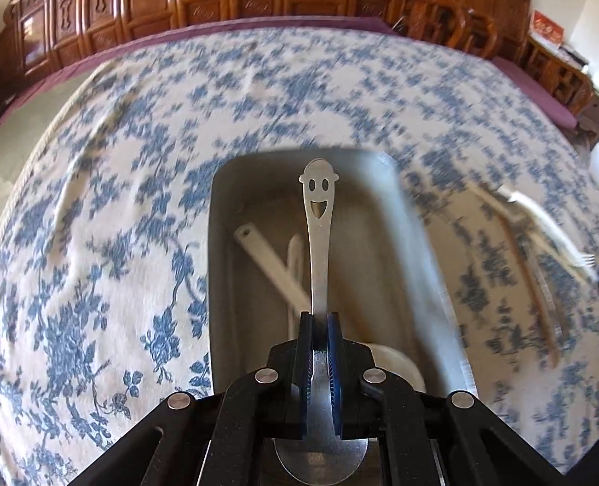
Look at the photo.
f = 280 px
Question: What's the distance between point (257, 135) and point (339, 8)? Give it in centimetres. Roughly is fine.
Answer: approx. 109 cm

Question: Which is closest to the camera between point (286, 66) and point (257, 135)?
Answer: point (257, 135)

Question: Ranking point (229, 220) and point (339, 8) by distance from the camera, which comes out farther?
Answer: point (339, 8)

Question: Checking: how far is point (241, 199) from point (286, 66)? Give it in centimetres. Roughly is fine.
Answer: approx. 29 cm

